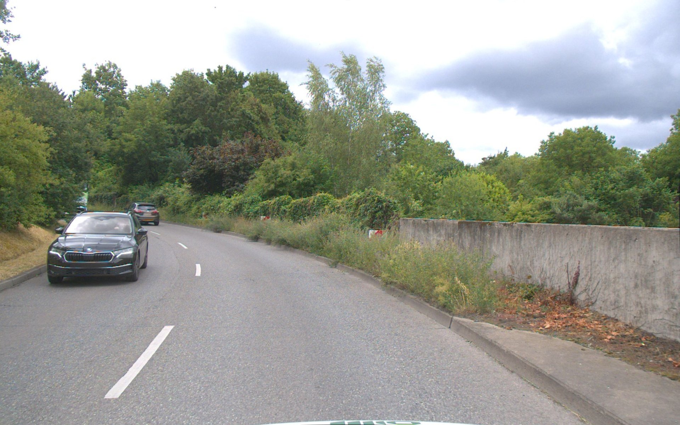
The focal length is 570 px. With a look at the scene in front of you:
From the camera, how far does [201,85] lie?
187 ft

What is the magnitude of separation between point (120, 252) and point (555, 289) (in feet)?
29.6

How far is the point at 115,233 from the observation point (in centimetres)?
1333

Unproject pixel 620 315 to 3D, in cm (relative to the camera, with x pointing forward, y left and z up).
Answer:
(677, -326, -120)

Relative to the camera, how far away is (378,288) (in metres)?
11.6

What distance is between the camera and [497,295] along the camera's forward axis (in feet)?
25.4

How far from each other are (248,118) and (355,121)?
2338 centimetres

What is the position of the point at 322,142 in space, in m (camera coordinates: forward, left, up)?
(37.44, 1.52, 4.13)

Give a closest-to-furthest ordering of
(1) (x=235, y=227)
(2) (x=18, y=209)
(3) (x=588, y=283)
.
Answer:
1. (3) (x=588, y=283)
2. (2) (x=18, y=209)
3. (1) (x=235, y=227)

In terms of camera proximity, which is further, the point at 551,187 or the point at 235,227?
the point at 551,187

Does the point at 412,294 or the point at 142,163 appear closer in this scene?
the point at 412,294

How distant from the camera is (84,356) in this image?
624cm

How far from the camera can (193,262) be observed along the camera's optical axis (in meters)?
17.0

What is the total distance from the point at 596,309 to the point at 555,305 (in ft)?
1.65

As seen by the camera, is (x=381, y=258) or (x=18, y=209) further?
(x=18, y=209)

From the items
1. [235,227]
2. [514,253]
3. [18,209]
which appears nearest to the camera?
[514,253]

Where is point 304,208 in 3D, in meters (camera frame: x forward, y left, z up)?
(25.05, 1.80, 0.01)

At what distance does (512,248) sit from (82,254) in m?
8.96

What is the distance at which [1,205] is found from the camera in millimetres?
17794

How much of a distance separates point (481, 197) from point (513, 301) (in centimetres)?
3152

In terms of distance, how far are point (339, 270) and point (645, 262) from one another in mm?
9426

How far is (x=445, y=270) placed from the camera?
30.1ft

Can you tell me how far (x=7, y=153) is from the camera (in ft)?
58.1
